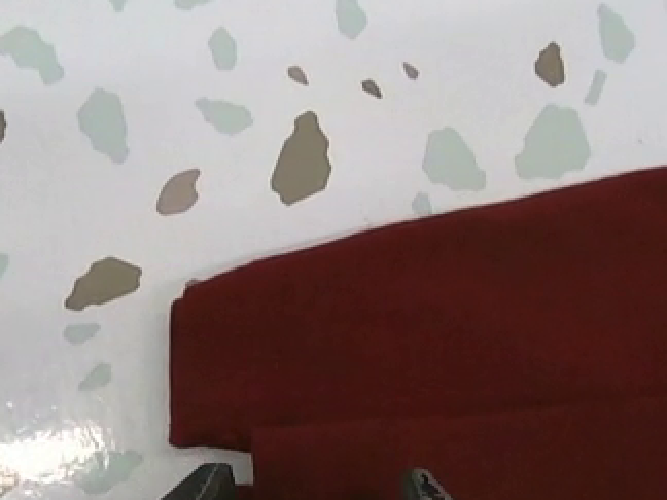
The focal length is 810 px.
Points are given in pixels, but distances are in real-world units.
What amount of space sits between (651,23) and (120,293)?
6.39 inches

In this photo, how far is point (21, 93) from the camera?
208mm

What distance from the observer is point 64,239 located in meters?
0.20

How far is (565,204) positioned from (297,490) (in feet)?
0.32

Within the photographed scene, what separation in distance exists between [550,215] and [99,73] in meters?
0.12

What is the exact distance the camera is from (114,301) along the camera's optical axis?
19.6cm

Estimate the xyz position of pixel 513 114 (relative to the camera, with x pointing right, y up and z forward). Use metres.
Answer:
(0.048, 0.036, 0.219)

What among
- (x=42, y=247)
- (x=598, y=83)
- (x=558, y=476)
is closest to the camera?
(x=558, y=476)

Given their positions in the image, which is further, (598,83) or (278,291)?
(598,83)

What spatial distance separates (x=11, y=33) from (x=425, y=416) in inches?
5.56

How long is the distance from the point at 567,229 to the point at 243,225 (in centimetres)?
8.1

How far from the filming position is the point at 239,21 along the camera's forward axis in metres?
0.22

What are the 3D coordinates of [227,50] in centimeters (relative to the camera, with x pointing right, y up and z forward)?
(-2.7, 5.1, 21.6)

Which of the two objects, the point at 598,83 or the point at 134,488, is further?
the point at 598,83

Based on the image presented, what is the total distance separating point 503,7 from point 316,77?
5.6 cm

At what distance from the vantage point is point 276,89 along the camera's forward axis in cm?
21.5

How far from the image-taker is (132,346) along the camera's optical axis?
193 millimetres

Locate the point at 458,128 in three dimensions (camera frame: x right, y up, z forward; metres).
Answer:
(0.033, 0.031, 0.216)

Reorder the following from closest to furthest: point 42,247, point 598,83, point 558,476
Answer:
point 558,476
point 42,247
point 598,83

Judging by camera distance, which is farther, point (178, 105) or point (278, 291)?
point (178, 105)

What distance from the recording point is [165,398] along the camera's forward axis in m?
0.19

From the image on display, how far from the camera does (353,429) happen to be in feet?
0.57

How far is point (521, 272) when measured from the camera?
196 millimetres
